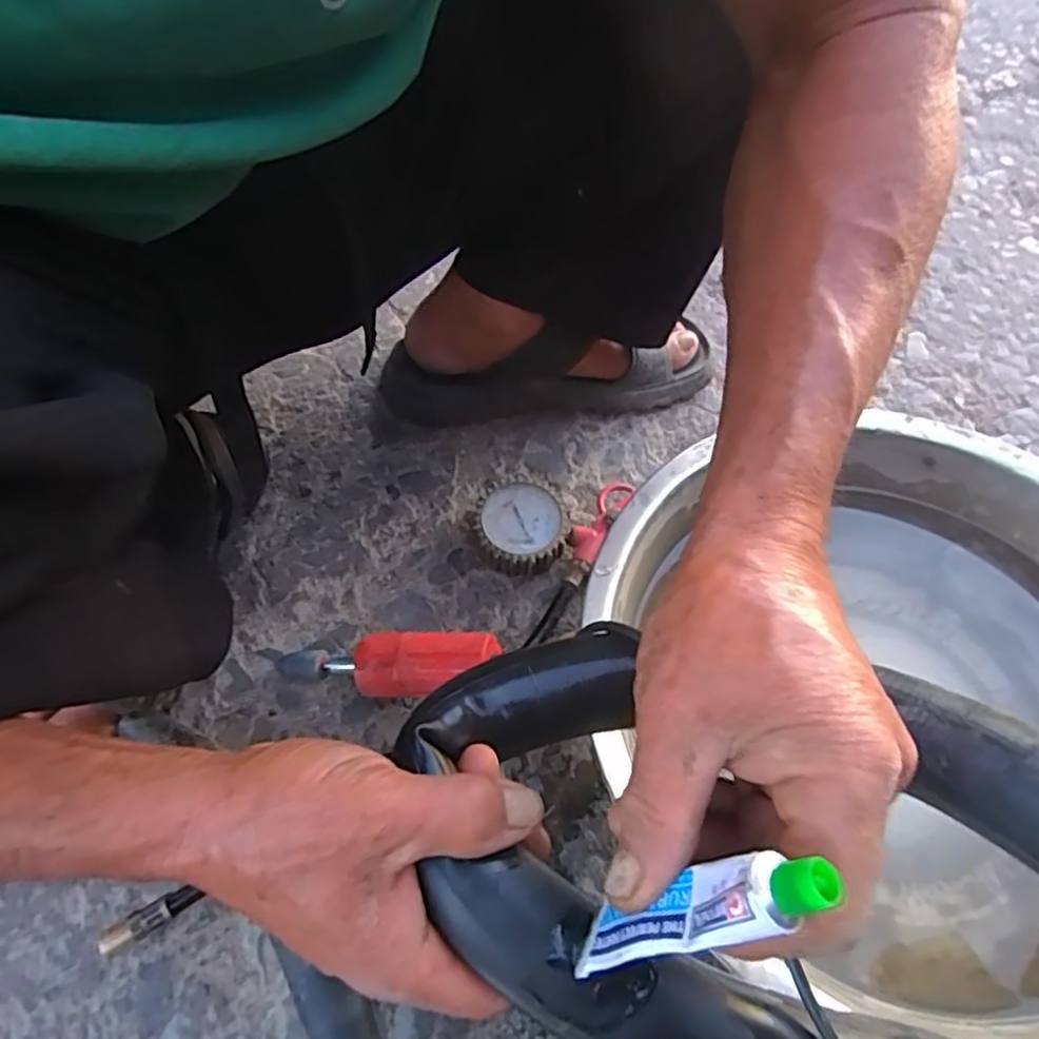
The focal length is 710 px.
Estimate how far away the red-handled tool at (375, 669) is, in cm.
45.9
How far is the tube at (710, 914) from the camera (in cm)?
20.2
